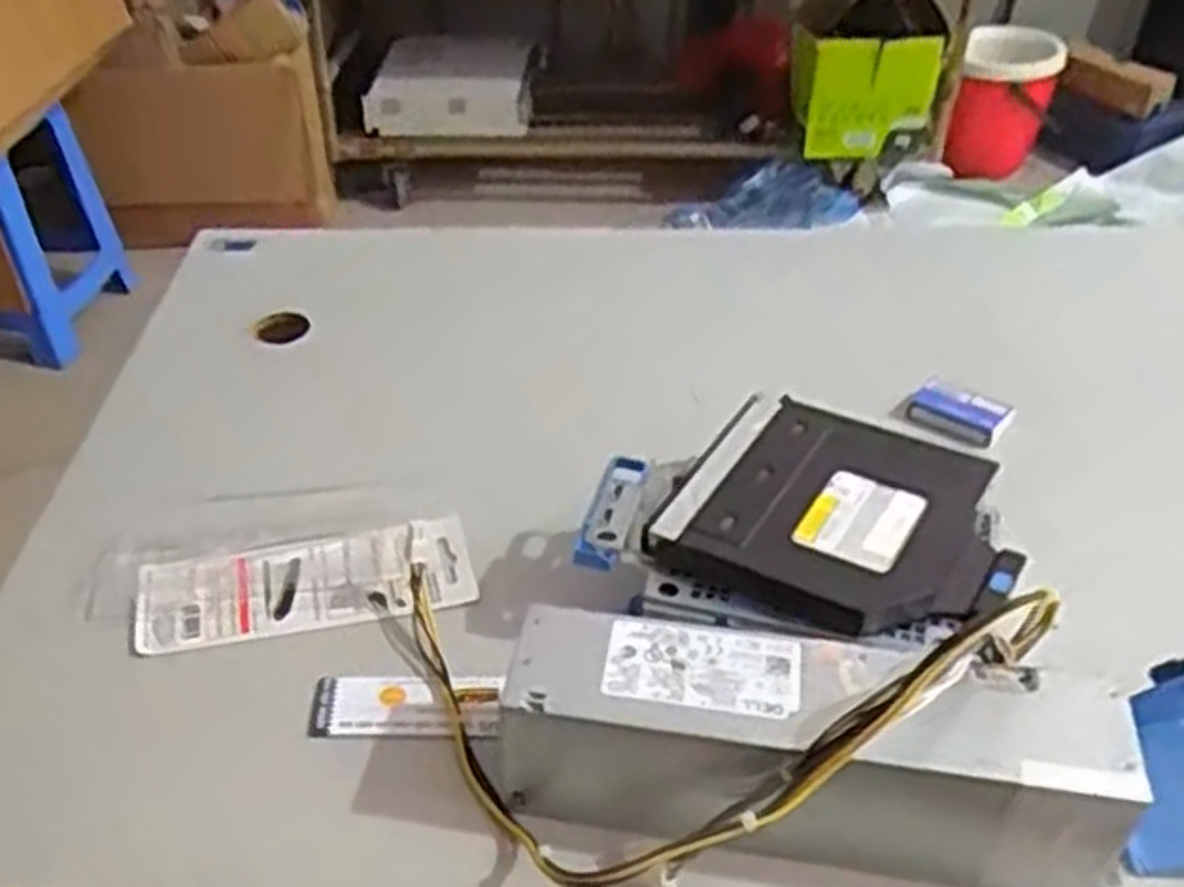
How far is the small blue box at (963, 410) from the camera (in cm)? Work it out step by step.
Opposite edges: (906, 397), (1005, 429)
Physical span ≈ 6.1 cm
Apparent span = √((1005 - 906)² + (429 - 397)²) = 104 px
Focal length ≈ 1140 px
Depth = focal length · physical span / apparent span = 1140 · 6.1 / 104 = 66.9 cm
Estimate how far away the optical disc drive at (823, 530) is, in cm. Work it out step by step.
Opposite edges: (666, 498), (1006, 596)
Physical span ≈ 16.8 cm
Apparent span = √((1006 - 666)² + (596 - 498)²) = 354 px
Depth = focal length · physical span / apparent span = 1140 · 16.8 / 354 = 54.1 cm
